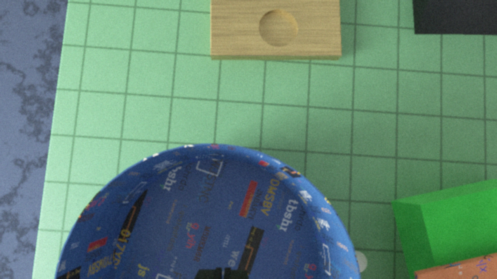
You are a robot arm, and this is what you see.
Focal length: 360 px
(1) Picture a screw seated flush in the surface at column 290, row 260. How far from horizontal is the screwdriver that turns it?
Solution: approximately 90 deg
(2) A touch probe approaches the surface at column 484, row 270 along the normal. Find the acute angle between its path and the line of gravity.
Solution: approximately 21 deg
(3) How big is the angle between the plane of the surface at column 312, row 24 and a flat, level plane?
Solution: approximately 0 deg
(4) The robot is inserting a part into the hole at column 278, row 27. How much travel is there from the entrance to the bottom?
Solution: approximately 6 mm
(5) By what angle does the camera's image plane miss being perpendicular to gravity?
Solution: approximately 7 deg
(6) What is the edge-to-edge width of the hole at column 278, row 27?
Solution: approximately 38 mm
